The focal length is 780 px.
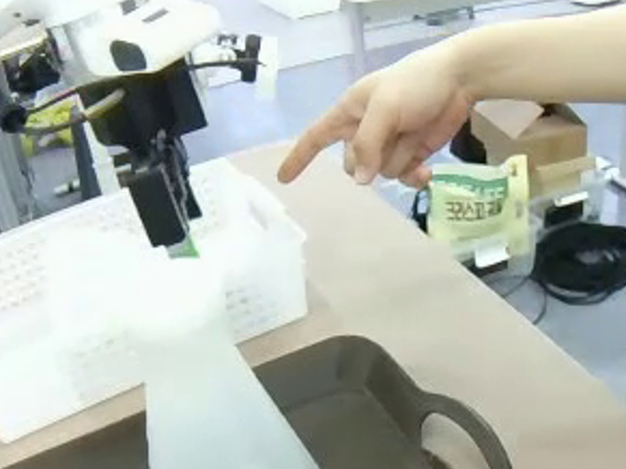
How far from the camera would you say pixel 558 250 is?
221.2cm

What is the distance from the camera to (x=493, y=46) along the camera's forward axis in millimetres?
501

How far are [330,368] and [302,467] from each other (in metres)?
0.132

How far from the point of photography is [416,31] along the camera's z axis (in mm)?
4884

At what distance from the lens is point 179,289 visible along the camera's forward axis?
1.171 ft

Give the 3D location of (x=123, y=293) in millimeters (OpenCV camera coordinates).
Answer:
(-90, 26, 361)

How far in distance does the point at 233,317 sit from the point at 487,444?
247 mm

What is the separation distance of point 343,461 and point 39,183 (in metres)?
3.185

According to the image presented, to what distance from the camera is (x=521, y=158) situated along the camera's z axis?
6.774 feet

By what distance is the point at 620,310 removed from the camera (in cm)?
205.0

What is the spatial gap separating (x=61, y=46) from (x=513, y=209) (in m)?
1.734

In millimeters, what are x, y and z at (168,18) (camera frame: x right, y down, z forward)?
(-100, -147, 512)

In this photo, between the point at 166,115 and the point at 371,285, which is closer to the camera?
the point at 166,115

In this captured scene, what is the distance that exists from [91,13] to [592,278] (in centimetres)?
188.6

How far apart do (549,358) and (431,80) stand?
0.216m

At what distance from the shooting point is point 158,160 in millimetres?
561

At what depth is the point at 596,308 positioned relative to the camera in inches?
81.82

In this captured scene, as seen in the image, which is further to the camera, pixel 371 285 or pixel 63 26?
pixel 371 285

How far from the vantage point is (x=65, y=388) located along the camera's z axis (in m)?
0.566

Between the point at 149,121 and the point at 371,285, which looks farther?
the point at 371,285

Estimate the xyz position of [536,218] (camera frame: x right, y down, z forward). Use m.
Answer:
(0.662, -0.057, 2.266)
